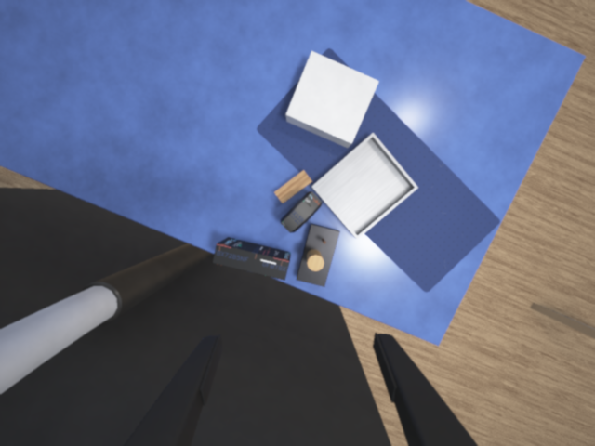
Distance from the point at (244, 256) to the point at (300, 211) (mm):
130 mm
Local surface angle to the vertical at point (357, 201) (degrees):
90°
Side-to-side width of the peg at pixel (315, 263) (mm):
30 mm
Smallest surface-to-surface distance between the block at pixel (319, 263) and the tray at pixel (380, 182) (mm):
15 mm
